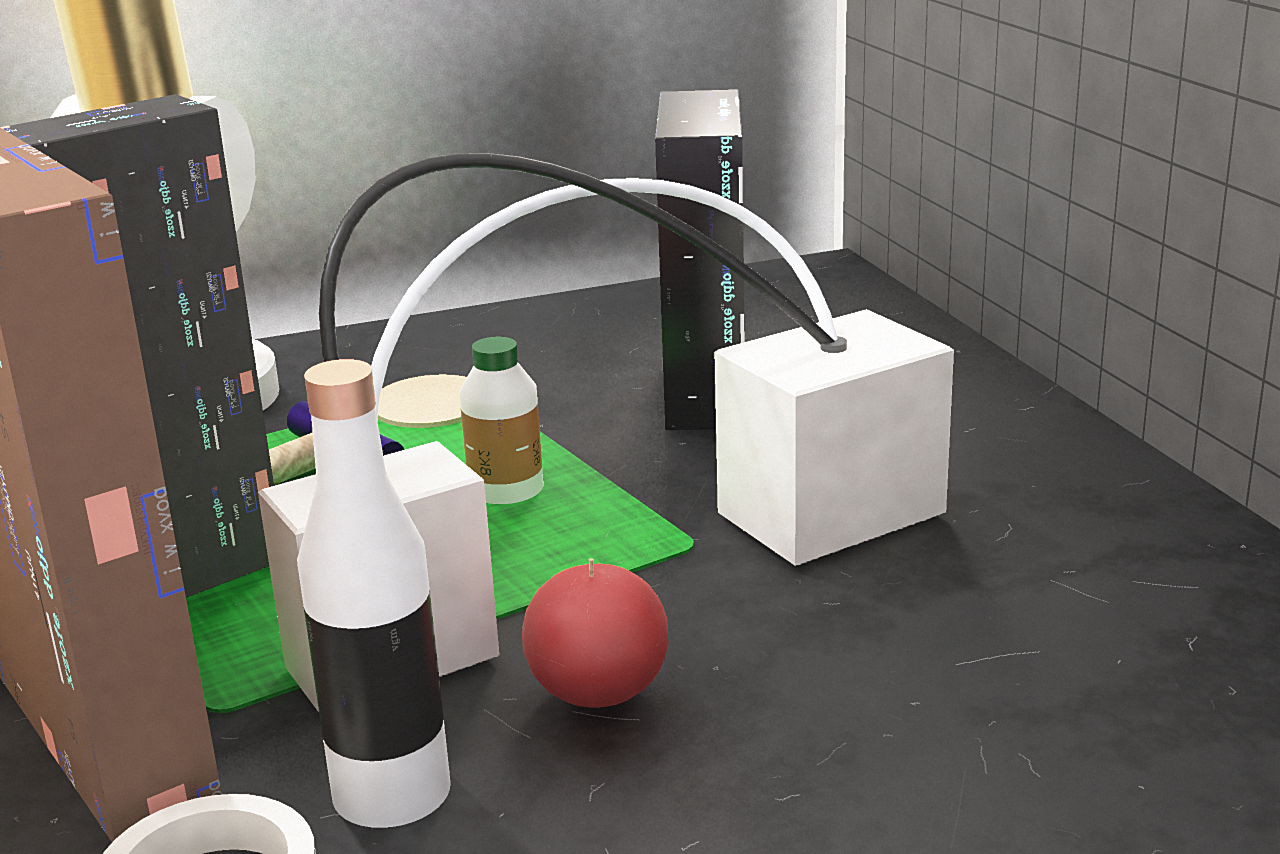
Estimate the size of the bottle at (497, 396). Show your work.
Physical size: about 11.4 cm
Opposite edges: (493, 337), (506, 503)
Apparent size = sqrt((506 - 493)^2 + (503 - 337)^2) = 167 px
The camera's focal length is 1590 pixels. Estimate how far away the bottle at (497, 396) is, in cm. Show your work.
Distance = focal length * physical size / apparent size = 1590 * 11.4 / 167 = 108.5 cm
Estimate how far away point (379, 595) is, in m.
0.732
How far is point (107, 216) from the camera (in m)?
0.674
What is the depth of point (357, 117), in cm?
142.6
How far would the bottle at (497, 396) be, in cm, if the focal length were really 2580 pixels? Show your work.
Distance = focal length * physical size / apparent size = 2580 * 11.4 / 167 = 176.1 cm
